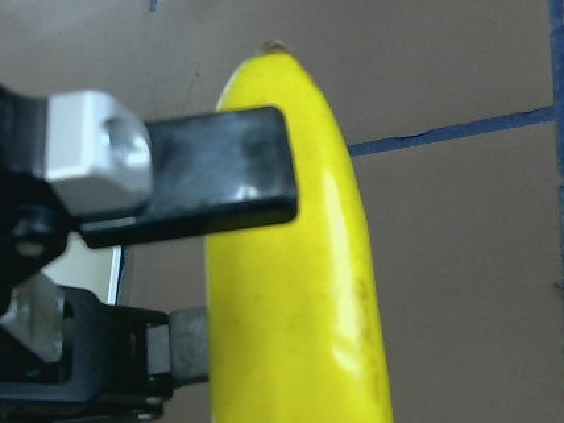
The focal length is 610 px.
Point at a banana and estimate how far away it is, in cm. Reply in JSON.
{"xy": [299, 377], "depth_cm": 12.6}
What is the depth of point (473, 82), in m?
0.422
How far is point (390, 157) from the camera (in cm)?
44.9
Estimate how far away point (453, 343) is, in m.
0.392
